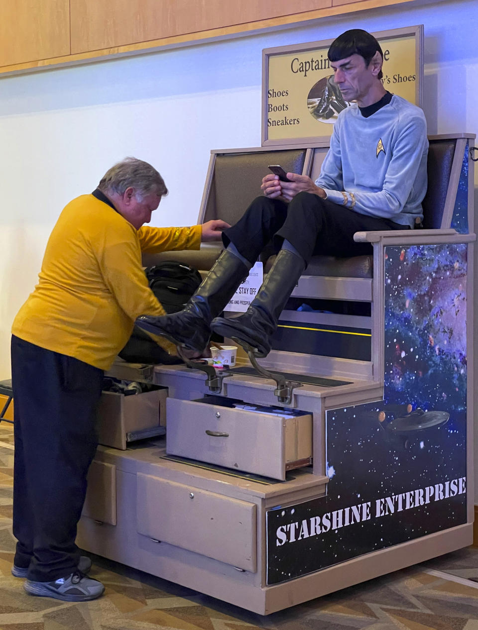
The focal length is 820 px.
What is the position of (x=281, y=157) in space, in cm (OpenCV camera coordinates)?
(17, -61, 320)

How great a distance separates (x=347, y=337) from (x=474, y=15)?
127 centimetres

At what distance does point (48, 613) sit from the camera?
2.35 metres

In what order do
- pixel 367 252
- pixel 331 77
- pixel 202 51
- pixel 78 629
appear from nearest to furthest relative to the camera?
pixel 78 629
pixel 367 252
pixel 331 77
pixel 202 51

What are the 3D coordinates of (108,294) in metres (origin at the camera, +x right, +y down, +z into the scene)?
(-0.40, -0.06, 2.51)

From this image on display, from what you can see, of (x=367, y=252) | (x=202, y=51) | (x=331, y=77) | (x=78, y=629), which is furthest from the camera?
(x=202, y=51)

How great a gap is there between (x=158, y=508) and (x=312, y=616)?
0.55 meters

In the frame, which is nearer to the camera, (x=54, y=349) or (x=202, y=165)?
(x=54, y=349)

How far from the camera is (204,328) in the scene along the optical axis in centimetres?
252

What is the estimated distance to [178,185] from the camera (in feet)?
12.9

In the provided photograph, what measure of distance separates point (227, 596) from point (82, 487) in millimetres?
554

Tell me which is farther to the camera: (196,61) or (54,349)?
(196,61)

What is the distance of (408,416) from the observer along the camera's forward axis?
104 inches

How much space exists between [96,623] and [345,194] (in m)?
1.49

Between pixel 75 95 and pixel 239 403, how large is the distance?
7.80 feet

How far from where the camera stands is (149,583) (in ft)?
8.48

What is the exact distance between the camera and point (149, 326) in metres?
2.39

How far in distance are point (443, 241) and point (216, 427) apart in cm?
96

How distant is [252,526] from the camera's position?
2.23m

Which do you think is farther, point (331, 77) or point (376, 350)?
point (331, 77)

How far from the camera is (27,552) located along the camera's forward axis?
259 cm

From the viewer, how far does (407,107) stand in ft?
8.94

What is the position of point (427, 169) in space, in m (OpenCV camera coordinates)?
(0.65, -0.50, 2.82)
